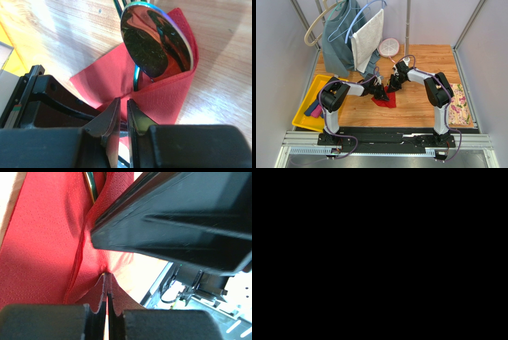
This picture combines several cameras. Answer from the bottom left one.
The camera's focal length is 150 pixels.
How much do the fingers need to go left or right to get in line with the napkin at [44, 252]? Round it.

0.04 m left to line up with the napkin at [44, 252].

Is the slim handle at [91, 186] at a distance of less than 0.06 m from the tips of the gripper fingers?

No

